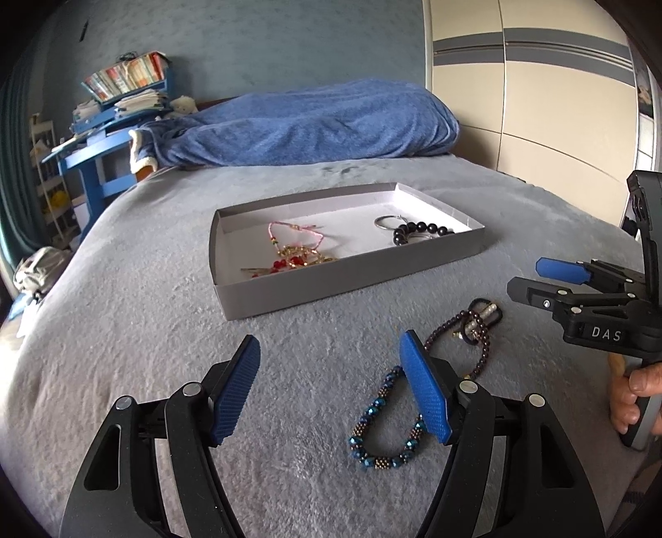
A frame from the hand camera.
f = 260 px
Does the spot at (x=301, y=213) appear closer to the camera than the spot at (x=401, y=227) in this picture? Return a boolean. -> false
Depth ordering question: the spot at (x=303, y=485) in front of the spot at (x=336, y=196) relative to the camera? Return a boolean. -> true
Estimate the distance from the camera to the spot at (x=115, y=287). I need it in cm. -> 22.0 centimetres
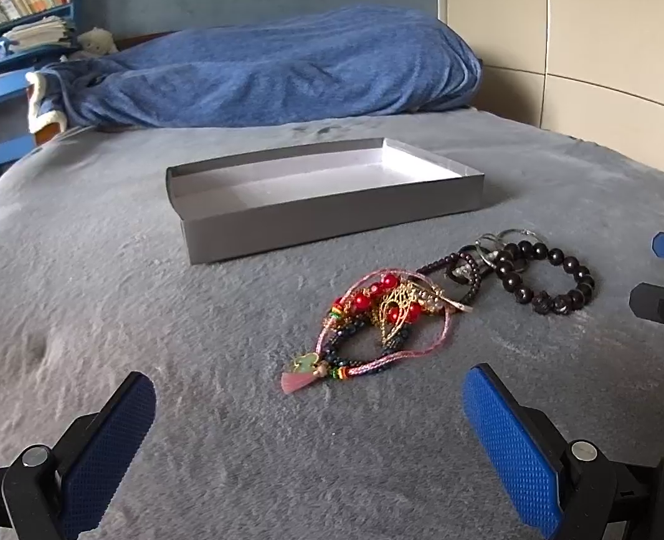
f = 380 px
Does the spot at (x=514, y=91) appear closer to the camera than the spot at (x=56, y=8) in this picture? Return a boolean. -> false
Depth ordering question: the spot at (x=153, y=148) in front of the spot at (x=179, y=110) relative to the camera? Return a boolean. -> true
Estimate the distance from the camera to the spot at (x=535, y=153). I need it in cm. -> 65.0 centimetres
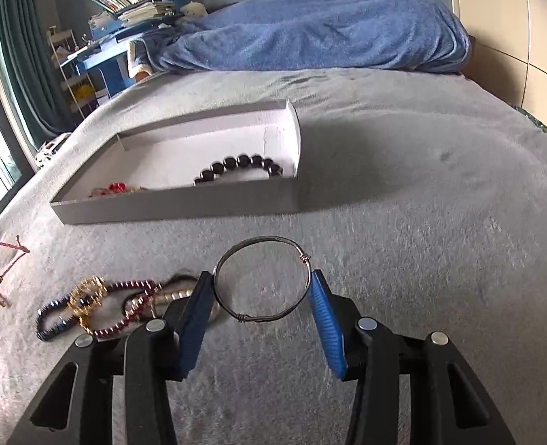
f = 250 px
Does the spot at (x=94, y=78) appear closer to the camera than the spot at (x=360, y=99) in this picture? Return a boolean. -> false
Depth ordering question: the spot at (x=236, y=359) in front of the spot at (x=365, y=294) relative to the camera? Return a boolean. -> true
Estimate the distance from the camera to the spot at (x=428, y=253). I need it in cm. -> 16.0 centimetres
